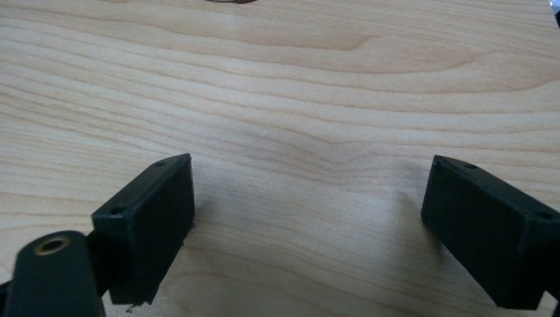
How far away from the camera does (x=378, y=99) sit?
12.3 centimetres

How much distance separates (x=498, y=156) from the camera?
11.0cm

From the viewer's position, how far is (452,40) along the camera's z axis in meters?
0.140

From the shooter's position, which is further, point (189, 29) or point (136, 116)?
point (189, 29)

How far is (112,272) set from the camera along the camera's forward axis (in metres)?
0.060

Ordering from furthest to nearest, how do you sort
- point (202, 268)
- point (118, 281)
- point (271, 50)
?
point (271, 50) > point (202, 268) > point (118, 281)

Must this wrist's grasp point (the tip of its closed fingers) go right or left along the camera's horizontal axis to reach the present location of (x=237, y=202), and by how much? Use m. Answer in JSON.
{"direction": "left", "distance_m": 0.024}

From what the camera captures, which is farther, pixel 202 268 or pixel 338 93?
pixel 338 93

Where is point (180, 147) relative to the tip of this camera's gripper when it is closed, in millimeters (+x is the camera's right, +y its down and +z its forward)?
(-48, -11, 1)

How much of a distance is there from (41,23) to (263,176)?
5.83 inches

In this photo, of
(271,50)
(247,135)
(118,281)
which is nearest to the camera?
(118,281)

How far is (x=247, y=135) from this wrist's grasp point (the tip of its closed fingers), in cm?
2.7

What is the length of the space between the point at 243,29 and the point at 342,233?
0.361 feet

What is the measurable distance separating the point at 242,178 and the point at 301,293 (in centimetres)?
4.4

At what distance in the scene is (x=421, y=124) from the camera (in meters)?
0.117

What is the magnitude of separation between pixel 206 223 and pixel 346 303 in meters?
0.052

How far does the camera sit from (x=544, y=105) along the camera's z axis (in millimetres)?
121

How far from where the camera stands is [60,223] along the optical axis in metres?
0.099

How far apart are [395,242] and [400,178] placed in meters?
0.024

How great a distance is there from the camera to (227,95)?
0.125 m

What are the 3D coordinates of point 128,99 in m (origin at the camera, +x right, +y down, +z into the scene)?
(-0.066, -0.026, 0.125)

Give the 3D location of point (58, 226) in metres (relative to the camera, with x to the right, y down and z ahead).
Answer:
(-0.077, 0.024, 0.099)

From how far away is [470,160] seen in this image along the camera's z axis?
0.358 ft

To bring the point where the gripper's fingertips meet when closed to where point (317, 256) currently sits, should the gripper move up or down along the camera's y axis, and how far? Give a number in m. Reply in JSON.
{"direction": "down", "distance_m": 0.026}

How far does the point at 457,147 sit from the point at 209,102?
0.337 feet

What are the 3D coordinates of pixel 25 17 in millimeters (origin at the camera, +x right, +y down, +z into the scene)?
(-134, -74, 152)

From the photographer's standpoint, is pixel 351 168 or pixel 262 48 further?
pixel 262 48
